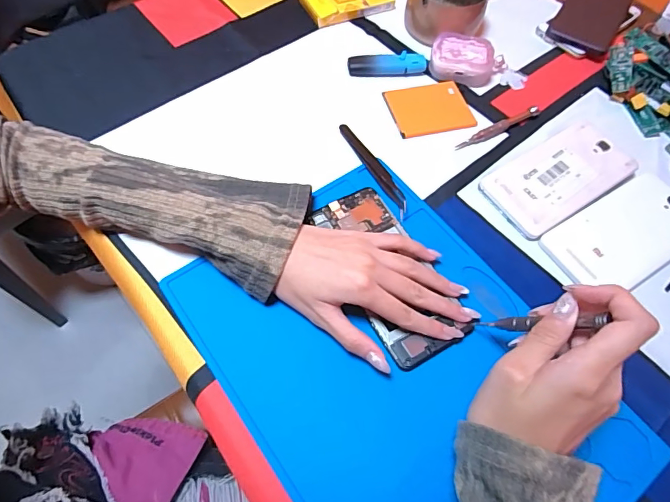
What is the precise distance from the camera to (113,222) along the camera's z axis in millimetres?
342

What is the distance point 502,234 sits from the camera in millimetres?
400

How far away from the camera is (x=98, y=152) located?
343 mm

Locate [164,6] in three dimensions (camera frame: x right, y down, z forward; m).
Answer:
(-0.199, -0.284, 0.509)

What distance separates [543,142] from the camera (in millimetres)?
438

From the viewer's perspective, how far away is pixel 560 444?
0.802ft

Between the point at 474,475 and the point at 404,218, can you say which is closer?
the point at 474,475

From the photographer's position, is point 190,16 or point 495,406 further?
point 190,16

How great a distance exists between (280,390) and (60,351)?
990mm

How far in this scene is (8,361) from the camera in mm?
1038

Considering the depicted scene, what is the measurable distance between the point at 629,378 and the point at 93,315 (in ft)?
3.743

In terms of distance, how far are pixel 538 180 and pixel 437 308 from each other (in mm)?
171

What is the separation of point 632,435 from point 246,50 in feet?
1.623

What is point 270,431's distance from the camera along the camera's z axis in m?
0.303

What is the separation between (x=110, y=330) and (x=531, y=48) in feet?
3.506

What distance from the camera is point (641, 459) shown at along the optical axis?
1.032 ft

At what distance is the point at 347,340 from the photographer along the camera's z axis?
1.043 feet

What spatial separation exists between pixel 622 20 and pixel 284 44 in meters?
0.416

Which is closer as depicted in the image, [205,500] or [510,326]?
[510,326]

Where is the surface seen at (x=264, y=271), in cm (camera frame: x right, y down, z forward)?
(-5.2, 1.5, 32.1)

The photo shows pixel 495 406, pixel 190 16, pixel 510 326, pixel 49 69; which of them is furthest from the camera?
pixel 190 16

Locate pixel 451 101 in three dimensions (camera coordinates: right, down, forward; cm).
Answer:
(12.4, -16.0, 48.0)

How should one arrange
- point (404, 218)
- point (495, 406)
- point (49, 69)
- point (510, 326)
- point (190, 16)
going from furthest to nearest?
point (190, 16), point (49, 69), point (404, 218), point (510, 326), point (495, 406)
